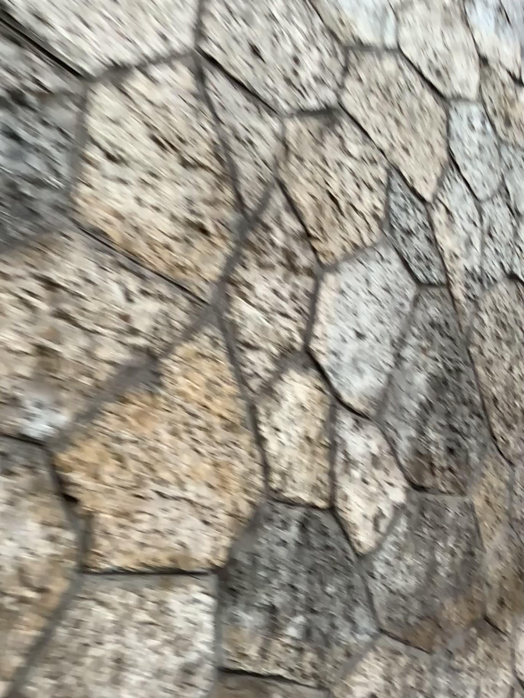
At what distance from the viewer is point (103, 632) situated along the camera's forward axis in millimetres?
1010

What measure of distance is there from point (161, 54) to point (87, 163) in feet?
0.96

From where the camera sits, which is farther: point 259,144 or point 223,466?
point 259,144

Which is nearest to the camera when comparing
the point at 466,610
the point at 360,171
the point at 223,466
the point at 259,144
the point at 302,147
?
the point at 223,466

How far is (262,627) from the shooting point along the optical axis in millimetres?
1234

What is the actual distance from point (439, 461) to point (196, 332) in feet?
2.96

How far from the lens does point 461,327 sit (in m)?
1.80

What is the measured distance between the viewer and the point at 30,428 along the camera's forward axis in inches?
37.0

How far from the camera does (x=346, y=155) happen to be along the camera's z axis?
4.92ft

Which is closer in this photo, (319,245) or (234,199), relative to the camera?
(234,199)

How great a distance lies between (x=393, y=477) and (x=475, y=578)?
20.1 inches

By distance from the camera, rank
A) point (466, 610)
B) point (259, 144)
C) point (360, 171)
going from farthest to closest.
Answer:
point (466, 610) > point (360, 171) > point (259, 144)

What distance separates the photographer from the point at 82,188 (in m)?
1.04

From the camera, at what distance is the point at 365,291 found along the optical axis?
151 cm

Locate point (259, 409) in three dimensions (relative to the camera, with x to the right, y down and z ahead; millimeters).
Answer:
(-4, 147, 1268)

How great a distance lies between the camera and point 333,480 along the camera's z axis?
54.8 inches

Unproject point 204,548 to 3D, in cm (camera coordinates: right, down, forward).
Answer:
(-11, 41, 115)

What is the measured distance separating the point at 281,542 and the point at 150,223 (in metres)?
0.74

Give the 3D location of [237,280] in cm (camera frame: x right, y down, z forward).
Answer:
(-5, -13, 124)

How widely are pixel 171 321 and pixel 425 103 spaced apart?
1.13 metres

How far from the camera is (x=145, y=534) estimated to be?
1069 mm

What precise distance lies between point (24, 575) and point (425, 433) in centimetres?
112

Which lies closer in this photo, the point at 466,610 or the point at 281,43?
the point at 281,43
